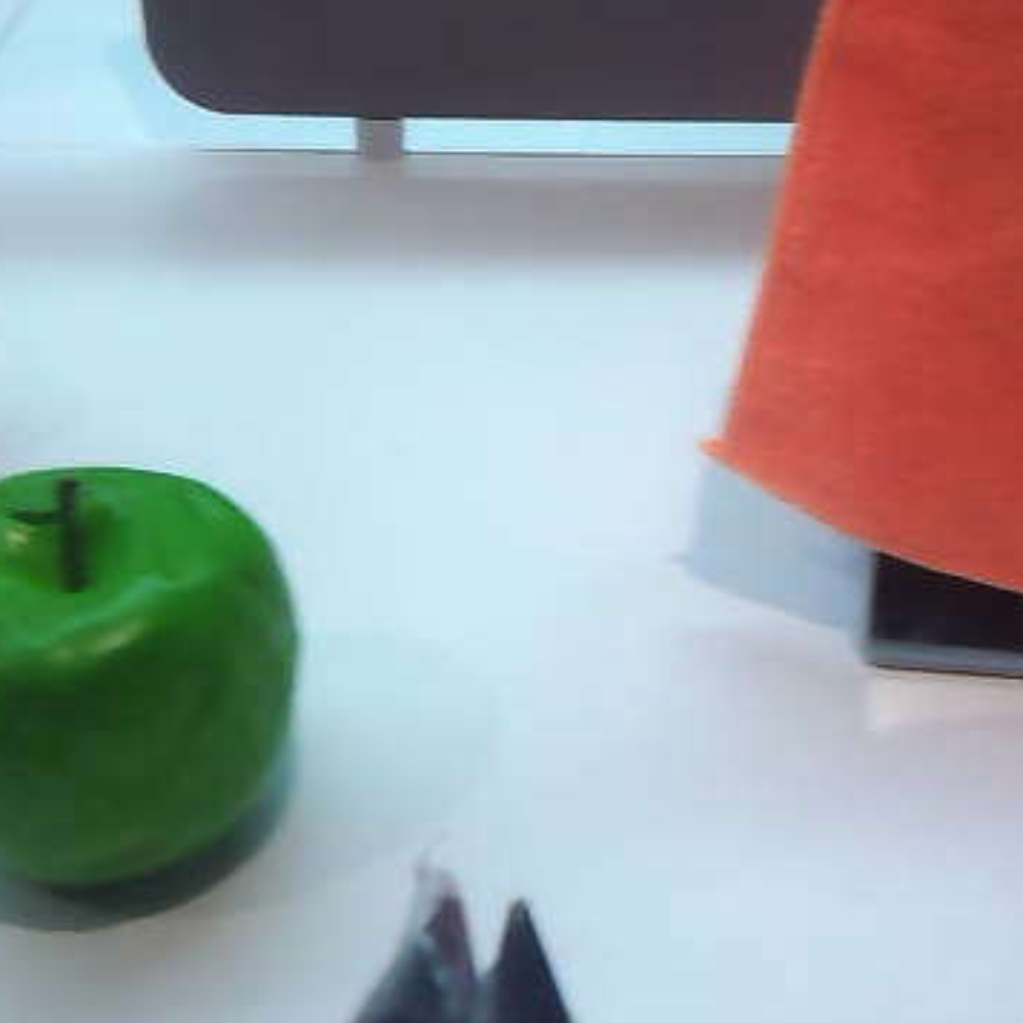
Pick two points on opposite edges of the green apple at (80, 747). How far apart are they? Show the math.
True size ≈ 8.8 cm
Edge pixels: (80, 468), (80, 904)
Size in pixels = 904 − 468 = 436 px
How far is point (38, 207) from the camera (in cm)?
54.4
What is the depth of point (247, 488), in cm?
38.8
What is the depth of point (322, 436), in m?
0.41
